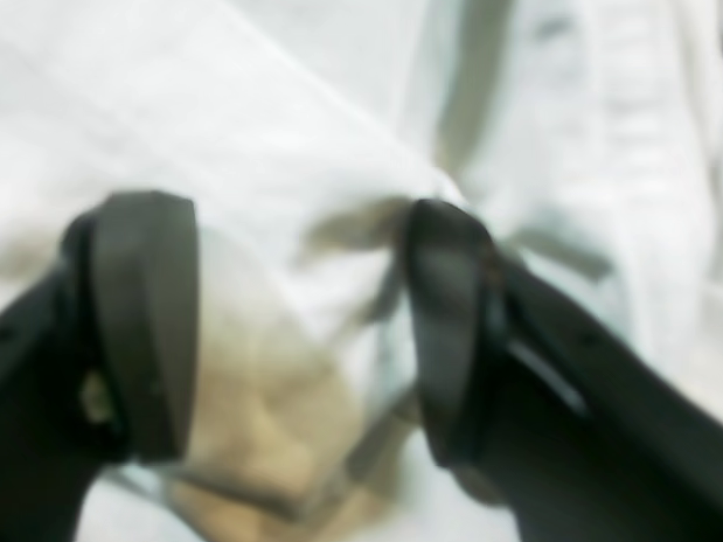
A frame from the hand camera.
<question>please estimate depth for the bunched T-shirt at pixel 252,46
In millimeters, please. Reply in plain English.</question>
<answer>The bunched T-shirt at pixel 252,46 sits about 124 millimeters away.</answer>
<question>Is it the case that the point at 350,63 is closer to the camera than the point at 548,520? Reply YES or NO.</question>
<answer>NO</answer>
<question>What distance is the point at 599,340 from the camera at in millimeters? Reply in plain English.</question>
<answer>The camera is 78 millimeters from the point at 599,340.</answer>
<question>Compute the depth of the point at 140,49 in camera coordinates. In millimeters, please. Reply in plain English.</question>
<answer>It's roughly 123 millimeters from the lens.</answer>
